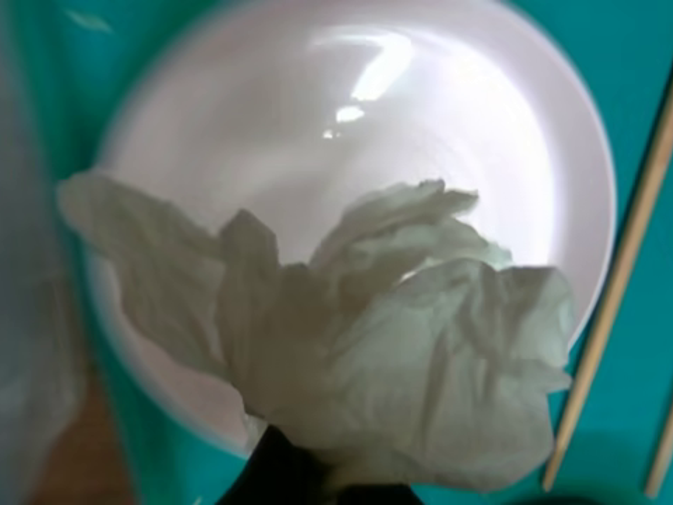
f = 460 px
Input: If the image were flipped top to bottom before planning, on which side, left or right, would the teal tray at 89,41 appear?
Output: left
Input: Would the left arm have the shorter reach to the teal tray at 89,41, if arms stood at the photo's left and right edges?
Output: yes
